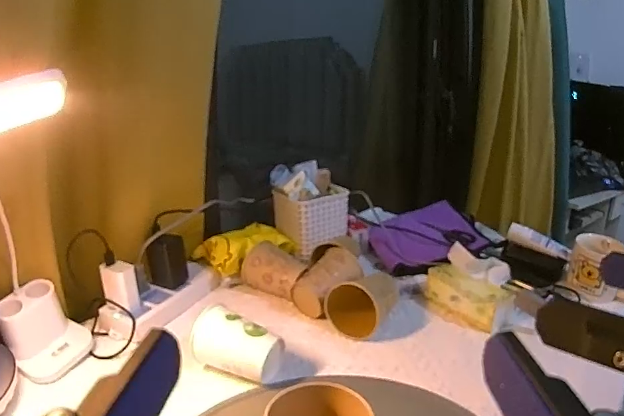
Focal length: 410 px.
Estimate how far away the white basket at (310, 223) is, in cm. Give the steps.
Real size ≈ 11.6 cm
Opposite edges: (276, 226), (348, 218)
Apparent size = √((348 − 276)² + (226 − 218)²) = 72 px
Distance = focal length × real size / apparent size = 410 × 11.6 / 72 = 66.1 cm
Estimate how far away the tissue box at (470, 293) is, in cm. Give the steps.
Real size ≈ 6.0 cm
Opposite edges: (458, 321), (477, 278)
Apparent size = √((477 − 458)² + (321 − 278)²) = 47 px
Distance = focal length × real size / apparent size = 410 × 6.0 / 47 = 52.3 cm
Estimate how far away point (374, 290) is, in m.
0.457
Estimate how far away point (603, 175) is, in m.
1.410
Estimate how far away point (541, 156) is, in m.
1.103
